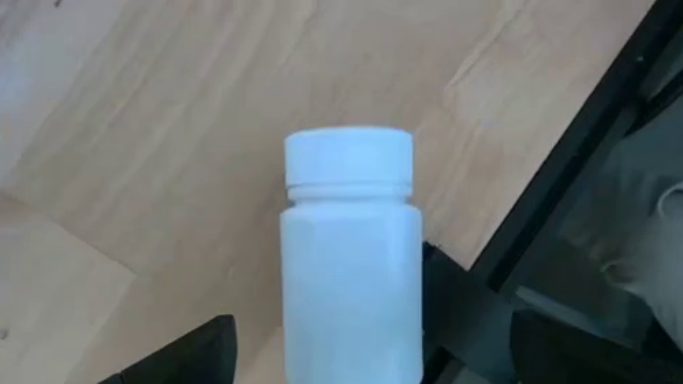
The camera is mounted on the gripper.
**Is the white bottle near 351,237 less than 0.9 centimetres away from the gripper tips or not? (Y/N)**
N

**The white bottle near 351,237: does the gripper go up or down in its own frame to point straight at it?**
up

